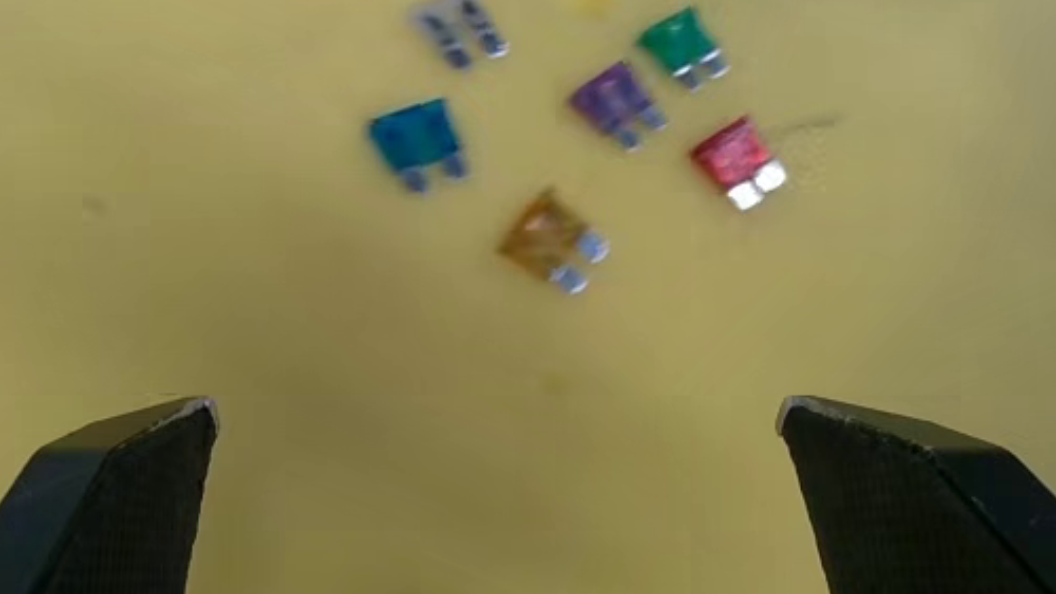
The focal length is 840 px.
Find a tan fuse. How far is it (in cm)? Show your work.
Location: (550, 239)
Edges: (521, 217), (589, 264)
Apparent size = sqrt((589 - 521)^2 + (264 - 217)^2) = 83 px
Physical size: about 1.8 cm
Distance from the camera = focal length * physical size / apparent size = 840 * 1.8 / 83 = 18.2 cm
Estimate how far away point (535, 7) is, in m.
0.21
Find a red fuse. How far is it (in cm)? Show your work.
Location: (738, 159)
Edges: (717, 134), (763, 197)
Apparent size = sqrt((763 - 717)^2 + (197 - 134)^2) = 78 px
Physical size: about 1.9 cm
Distance from the camera = focal length * physical size / apparent size = 840 * 1.9 / 78 = 20.5 cm
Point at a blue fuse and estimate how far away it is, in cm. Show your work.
Location: (412, 138)
Edges: (384, 160), (454, 135)
Apparent size = sqrt((454 - 384)^2 + (160 - 135)^2) = 74 px
Physical size: about 1.7 cm
Distance from the camera = focal length * physical size / apparent size = 840 * 1.7 / 74 = 19.3 cm
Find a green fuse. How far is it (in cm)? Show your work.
Location: (681, 45)
Edges: (663, 21), (701, 82)
Apparent size = sqrt((701 - 663)^2 + (82 - 21)^2) = 72 px
Physical size: about 1.8 cm
Distance from the camera = focal length * physical size / apparent size = 840 * 1.8 / 72 = 21.0 cm
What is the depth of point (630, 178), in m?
0.20
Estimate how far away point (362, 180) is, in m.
0.18
